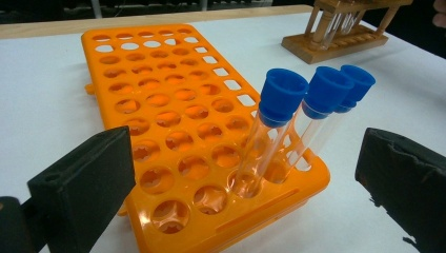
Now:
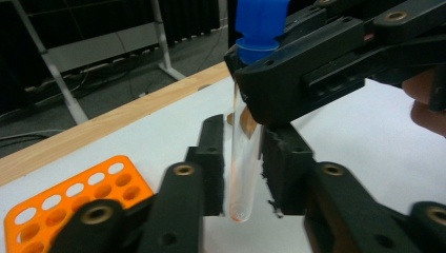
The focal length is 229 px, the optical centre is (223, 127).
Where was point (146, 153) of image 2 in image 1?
hidden
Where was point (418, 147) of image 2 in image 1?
out of view
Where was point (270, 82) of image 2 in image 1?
moved
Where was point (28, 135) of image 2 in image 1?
hidden
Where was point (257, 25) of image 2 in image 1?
moved
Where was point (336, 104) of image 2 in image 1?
[389, 60]
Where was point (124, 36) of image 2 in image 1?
out of view
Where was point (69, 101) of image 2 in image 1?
hidden
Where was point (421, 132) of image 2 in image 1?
out of view
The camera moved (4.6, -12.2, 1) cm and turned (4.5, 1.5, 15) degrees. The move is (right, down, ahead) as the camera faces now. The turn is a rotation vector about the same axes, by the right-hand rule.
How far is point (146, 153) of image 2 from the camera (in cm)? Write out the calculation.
Same point in image 1: hidden, so can't triangulate
Estimated depth ≈ 34.7 cm
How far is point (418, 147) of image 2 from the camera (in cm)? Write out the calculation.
Same point in image 1: out of view, so can't triangulate
Estimated depth ≈ 33.6 cm
